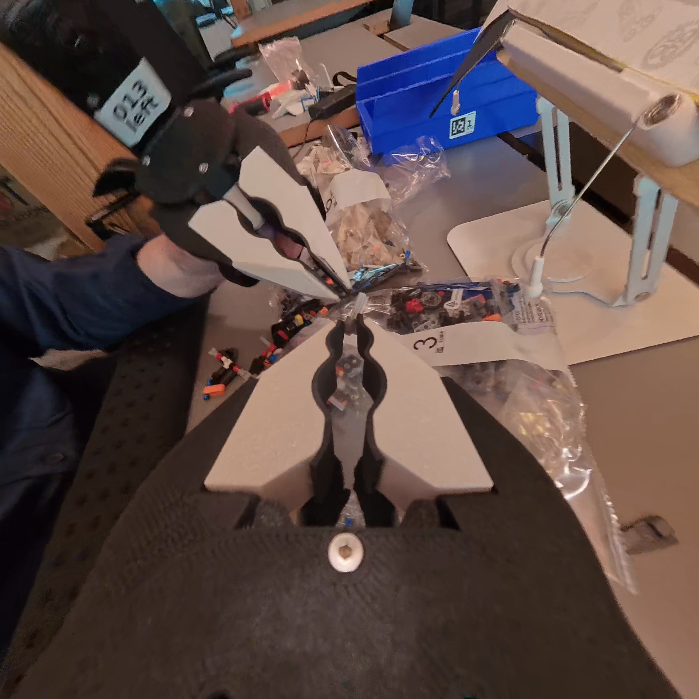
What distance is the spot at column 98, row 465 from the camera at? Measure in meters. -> Roughly 0.266 m.
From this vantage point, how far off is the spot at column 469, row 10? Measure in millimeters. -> Roughly 2962 mm.
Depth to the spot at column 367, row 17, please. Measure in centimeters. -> Roughly 133.4 cm.
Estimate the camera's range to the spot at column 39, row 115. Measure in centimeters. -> Roughly 50.0 cm.
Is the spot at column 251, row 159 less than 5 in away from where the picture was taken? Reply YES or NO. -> NO.
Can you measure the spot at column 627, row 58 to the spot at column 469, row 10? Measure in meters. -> Roughly 4.451 m.
